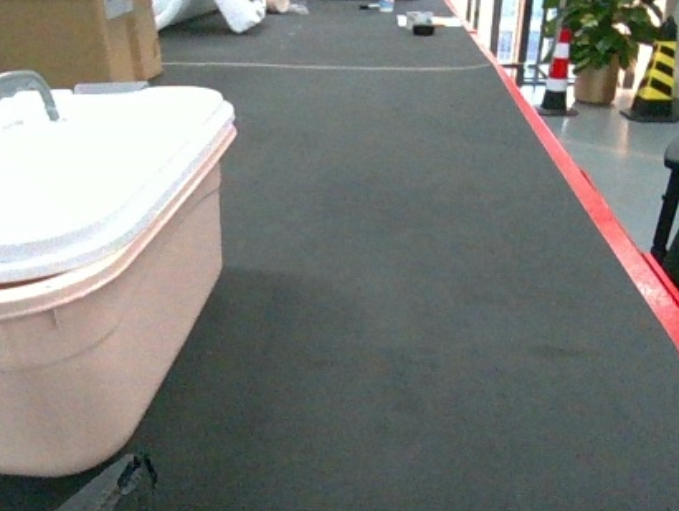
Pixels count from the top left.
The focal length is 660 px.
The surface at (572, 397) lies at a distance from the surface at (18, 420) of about 35.1 cm.
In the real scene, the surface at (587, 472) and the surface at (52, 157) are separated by 38.1 cm, point to point.
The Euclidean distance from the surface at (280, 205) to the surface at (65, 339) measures 48.7 cm.
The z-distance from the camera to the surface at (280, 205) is 79.9 cm.
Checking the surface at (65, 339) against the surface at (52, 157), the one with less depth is the surface at (65, 339).
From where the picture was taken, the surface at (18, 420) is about 35.0 cm away.
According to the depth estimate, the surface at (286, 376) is 48.2 cm from the camera.
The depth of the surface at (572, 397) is 45.6 cm.
